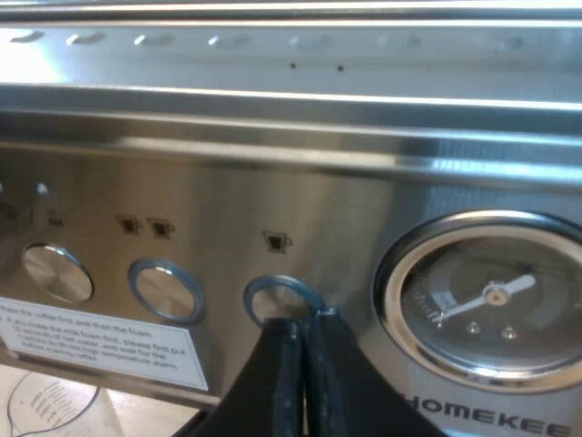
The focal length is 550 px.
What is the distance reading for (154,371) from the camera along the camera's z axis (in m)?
0.160

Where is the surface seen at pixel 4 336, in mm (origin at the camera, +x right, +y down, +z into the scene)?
(-91, 33, 173)

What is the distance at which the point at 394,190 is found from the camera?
0.101 meters

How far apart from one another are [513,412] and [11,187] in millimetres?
125

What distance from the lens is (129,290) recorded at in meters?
0.140

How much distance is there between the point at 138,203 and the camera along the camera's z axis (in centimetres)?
12.1

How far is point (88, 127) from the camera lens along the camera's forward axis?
0.372 feet

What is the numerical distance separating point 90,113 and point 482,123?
0.074 meters

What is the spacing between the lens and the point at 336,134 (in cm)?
9.8

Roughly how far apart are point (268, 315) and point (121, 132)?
2.06 inches

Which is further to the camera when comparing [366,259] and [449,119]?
[366,259]

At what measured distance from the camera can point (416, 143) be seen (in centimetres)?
9.4

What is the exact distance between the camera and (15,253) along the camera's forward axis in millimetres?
145

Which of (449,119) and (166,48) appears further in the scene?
(166,48)

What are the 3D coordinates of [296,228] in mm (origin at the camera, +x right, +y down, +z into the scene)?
(-1, 0, 114)

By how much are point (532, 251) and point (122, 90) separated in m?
0.083

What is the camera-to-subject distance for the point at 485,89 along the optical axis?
88mm

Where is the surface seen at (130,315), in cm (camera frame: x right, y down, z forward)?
(-4.4, 2.3, 14.6)

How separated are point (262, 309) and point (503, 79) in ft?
0.237
